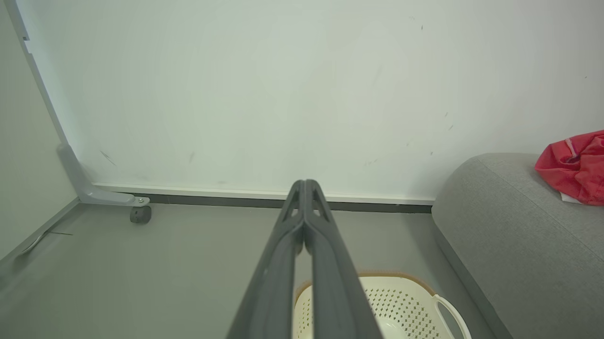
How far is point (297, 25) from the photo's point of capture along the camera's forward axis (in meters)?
0.530

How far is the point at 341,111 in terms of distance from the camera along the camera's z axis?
64.6 centimetres

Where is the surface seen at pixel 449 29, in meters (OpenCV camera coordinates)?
(0.362, -0.372, 0.548)

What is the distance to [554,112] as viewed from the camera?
67.5 cm

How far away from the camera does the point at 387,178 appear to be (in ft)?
2.542

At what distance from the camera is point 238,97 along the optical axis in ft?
1.999

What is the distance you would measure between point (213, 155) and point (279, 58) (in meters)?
0.338

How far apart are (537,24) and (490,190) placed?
0.459m

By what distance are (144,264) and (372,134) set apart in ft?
2.404

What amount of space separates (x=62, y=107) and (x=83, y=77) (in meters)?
0.118

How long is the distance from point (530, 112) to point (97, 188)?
1392 mm

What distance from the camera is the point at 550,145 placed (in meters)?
0.467

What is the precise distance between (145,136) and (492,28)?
0.975 metres

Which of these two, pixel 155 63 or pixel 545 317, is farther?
pixel 155 63

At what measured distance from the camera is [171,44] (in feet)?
1.754

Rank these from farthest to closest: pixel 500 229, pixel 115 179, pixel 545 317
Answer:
pixel 115 179 → pixel 500 229 → pixel 545 317

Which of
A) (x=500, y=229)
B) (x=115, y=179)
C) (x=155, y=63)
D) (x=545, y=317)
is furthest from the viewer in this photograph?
(x=115, y=179)

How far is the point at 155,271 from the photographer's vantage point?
0.575 metres

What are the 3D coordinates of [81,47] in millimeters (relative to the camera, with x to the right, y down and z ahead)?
(-543, -323, 520)

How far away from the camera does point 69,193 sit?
61.8cm

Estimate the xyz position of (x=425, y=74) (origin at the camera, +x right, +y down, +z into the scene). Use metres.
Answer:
(0.327, -0.281, 0.603)

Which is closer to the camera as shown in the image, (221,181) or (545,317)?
(545,317)

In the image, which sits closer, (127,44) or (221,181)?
(127,44)
